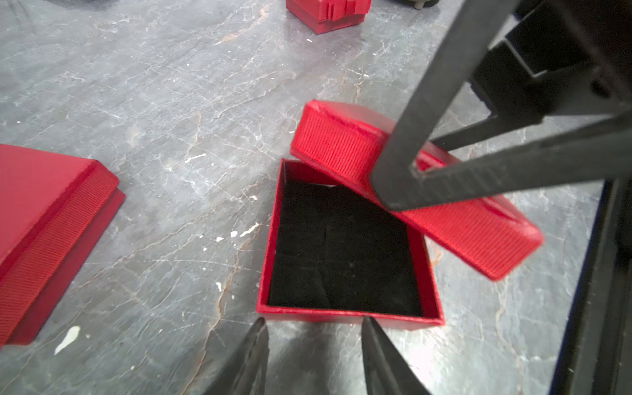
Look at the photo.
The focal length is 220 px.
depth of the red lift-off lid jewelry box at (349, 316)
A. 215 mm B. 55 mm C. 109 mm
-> C
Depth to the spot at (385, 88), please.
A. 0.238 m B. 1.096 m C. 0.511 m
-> A
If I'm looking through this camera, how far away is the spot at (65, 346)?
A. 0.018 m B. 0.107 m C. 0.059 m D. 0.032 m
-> B
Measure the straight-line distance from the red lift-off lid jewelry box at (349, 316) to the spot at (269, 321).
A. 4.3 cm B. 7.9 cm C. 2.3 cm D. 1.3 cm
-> A
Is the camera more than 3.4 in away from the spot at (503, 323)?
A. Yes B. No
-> A
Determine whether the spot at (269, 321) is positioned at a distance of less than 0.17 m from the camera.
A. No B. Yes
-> B
